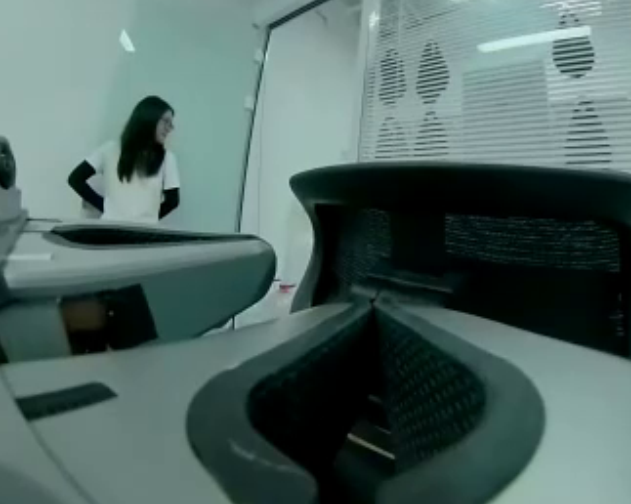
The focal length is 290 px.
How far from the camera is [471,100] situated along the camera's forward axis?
2.762ft

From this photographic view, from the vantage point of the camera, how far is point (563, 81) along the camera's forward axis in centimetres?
60.6

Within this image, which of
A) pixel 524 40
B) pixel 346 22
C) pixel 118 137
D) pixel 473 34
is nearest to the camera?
pixel 524 40

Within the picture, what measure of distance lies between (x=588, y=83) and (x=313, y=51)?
4.877ft

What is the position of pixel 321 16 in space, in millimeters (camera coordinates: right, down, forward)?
(-17, -1403, 1416)

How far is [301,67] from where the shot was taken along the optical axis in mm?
1596

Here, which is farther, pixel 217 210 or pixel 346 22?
pixel 217 210

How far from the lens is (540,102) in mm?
678

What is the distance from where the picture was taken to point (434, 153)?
981 mm

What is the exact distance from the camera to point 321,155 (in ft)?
5.102

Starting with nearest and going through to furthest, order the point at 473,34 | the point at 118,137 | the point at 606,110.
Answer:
the point at 606,110
the point at 473,34
the point at 118,137

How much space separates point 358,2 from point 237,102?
1.037 metres

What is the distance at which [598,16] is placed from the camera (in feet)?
1.487

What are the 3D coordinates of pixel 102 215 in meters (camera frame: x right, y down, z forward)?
(-1.117, -0.120, 1.444)

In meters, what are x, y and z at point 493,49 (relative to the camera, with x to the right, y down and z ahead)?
(0.622, -0.682, 0.742)

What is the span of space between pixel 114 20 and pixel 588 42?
2.363 meters

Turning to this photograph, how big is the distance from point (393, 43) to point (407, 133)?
0.441m

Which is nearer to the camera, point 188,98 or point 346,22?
point 346,22

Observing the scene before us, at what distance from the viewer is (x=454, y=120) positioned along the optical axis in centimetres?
90.5

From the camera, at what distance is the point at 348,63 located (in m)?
1.319

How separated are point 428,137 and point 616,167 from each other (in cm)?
65.1

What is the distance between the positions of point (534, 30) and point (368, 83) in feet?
2.391

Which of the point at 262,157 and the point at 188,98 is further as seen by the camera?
the point at 262,157
